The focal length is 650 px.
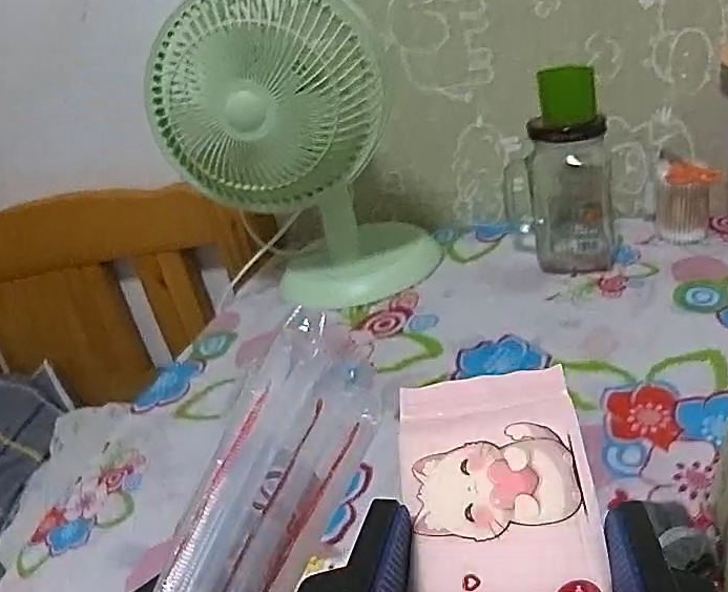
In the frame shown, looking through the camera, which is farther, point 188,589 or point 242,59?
point 242,59

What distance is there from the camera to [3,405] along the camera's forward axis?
0.950 m

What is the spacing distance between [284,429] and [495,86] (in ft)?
1.955

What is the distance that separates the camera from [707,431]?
354mm

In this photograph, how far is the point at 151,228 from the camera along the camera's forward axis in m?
0.852

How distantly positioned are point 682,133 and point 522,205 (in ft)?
0.651

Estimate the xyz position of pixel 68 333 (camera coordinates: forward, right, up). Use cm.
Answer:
(101.7, -50.5, -5.2)

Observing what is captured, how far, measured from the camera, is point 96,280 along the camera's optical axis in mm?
941

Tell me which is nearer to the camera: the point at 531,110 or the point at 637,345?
the point at 637,345

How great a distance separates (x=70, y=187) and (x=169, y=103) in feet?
1.505

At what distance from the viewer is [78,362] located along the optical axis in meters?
1.041

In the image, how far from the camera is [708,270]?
530mm

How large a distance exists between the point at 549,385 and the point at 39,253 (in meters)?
0.996

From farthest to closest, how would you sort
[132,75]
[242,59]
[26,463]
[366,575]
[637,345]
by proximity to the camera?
1. [26,463]
2. [132,75]
3. [242,59]
4. [637,345]
5. [366,575]

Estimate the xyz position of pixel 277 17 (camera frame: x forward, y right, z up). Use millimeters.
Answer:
(477, -76, 218)

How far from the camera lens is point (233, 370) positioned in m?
0.572

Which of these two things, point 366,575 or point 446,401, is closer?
point 366,575

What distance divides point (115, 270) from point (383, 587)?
938mm

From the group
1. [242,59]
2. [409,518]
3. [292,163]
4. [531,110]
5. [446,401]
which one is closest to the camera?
[409,518]

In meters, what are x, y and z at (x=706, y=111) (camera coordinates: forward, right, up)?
(0.594, 0.349, 0.203)

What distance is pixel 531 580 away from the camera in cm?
10.6

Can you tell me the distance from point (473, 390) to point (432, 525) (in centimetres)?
3.6

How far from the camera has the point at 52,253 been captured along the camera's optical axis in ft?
3.093
